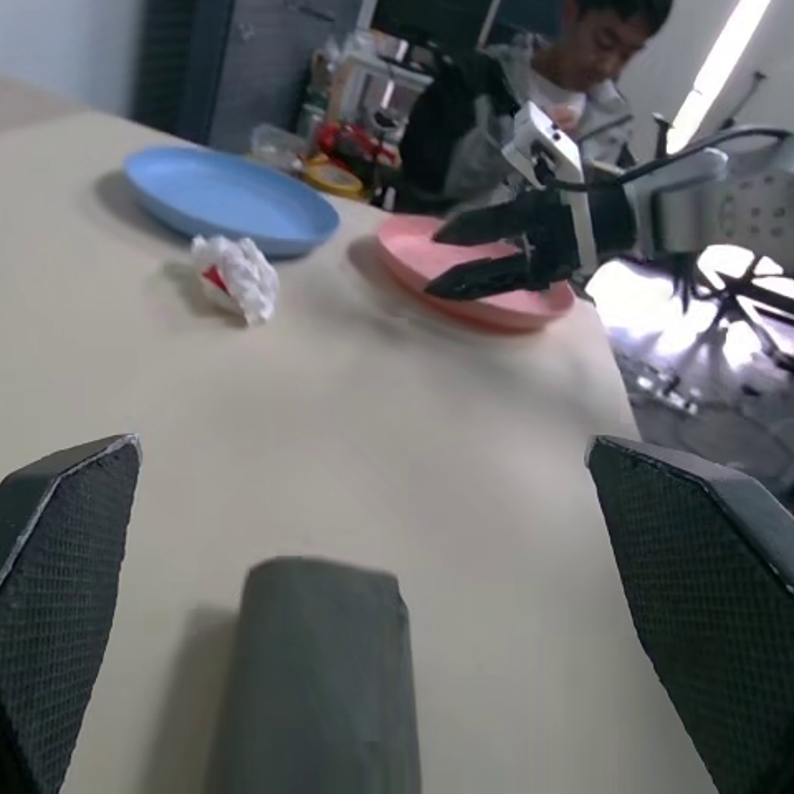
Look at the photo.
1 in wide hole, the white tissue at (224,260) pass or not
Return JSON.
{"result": false}

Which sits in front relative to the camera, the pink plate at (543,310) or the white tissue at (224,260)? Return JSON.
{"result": "white tissue"}

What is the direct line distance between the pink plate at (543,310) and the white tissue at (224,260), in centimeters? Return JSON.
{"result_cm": 30.4}

